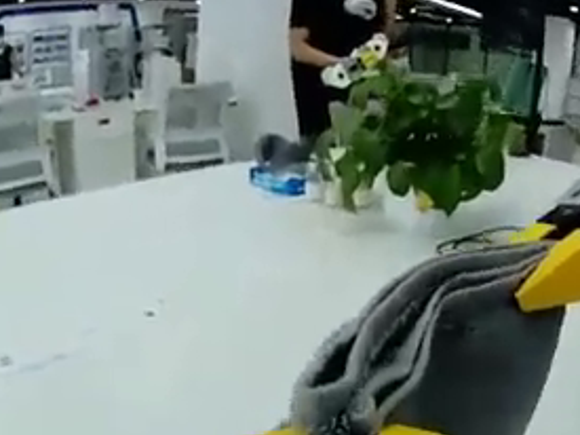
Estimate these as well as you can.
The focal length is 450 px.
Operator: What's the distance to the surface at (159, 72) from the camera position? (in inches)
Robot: 130.0 inches
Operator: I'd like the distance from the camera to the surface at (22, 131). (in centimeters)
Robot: 229.9 centimeters
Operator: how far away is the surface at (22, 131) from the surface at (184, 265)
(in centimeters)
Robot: 224.8 centimeters
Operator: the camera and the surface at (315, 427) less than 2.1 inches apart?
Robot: no
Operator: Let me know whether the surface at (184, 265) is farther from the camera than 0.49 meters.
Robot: yes
